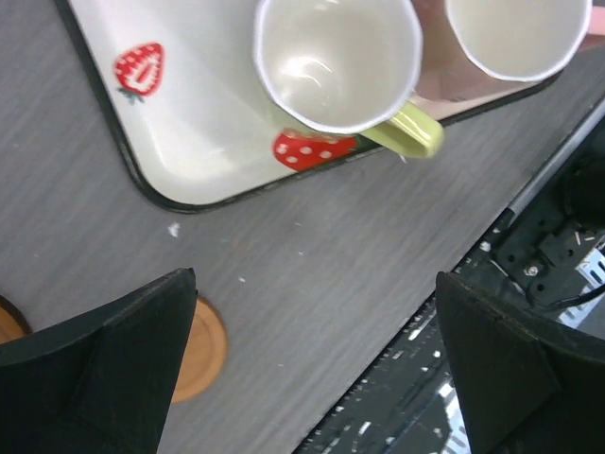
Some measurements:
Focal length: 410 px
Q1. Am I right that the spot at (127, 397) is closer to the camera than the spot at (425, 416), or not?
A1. yes

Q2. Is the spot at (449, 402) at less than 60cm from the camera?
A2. yes

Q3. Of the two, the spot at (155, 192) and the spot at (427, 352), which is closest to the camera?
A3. the spot at (155, 192)

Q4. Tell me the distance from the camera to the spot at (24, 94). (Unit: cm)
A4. 28.6cm

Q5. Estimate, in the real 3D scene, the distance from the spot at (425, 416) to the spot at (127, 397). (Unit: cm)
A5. 32.0cm

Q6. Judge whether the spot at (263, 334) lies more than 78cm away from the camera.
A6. no

